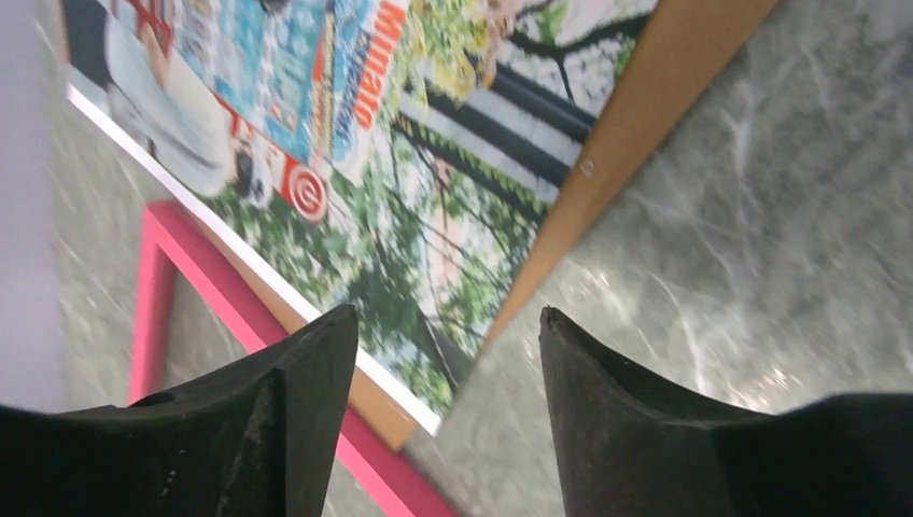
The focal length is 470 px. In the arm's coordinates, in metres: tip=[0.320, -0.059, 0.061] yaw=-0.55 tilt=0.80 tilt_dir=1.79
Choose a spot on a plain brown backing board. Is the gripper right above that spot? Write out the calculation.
Plain brown backing board: pixel (699, 29)
Going straight down, the gripper lands at: (519, 273)
Error right in the picture ≈ 0.053 m
Error up in the picture ≈ 0.084 m
Picture right, in the arm's axes = (cos(yaw), sin(yaw)) = (cos(-0.55), sin(-0.55)) = (0.853, -0.523)
Picture up, in the arm's axes = (-sin(yaw), cos(yaw)) = (0.523, 0.853)
Move = error right * picture right + error up * picture up = 0.053 * (0.853, -0.523) + 0.084 * (0.523, 0.853) = (0.089, 0.044) m
Target = tip + move = (0.320, -0.059) + (0.089, 0.044) = (0.409, -0.015) m
Distance to move = sqrt(0.089^2 + 0.044^2) = 0.099 m
Lined up (within 0.02 m)? 0.099 >= 0.02, so no
